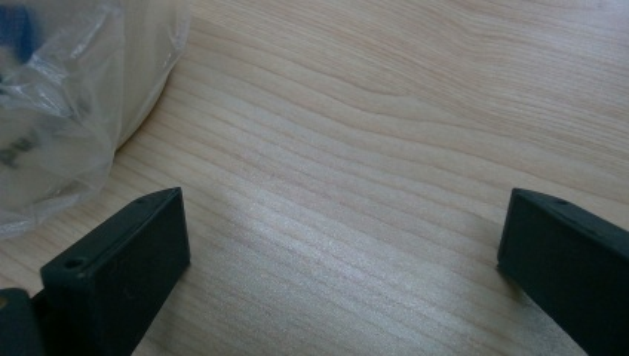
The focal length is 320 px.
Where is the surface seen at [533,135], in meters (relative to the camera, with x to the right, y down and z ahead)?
(0.091, -0.017, 0.133)

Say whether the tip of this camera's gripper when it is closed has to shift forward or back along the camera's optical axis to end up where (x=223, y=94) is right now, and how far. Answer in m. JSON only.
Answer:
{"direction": "forward", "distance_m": 0.034}

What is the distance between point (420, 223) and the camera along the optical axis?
4.62 inches

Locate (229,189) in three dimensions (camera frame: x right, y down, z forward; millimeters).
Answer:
(-33, 4, 125)

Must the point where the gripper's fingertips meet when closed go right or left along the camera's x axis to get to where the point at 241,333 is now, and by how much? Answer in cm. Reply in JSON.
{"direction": "left", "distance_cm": 3.2}

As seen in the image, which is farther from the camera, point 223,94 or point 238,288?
point 223,94

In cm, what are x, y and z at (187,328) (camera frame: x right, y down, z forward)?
(-4.0, 4.8, 10.3)

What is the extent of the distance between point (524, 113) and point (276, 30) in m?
0.123

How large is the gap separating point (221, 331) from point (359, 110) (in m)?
0.101

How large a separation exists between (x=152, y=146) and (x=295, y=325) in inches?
3.62

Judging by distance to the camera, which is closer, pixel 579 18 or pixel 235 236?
pixel 235 236

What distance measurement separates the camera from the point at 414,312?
10.3 cm

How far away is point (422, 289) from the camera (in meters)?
0.107

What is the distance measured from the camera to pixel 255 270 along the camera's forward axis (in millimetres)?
111

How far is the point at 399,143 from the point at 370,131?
13mm

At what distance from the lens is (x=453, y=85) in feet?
0.483

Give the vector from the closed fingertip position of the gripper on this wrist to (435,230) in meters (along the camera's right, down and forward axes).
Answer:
(0.035, 0.013, 0.004)

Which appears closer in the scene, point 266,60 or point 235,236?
point 235,236

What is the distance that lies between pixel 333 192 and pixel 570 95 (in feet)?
0.381

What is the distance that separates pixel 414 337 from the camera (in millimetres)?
100

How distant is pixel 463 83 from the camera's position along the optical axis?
0.483ft

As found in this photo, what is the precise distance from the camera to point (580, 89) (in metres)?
0.143

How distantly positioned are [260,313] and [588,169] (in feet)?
0.443

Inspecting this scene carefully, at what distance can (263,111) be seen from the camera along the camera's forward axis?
0.142m

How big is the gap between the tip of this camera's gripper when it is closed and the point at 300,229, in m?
0.019
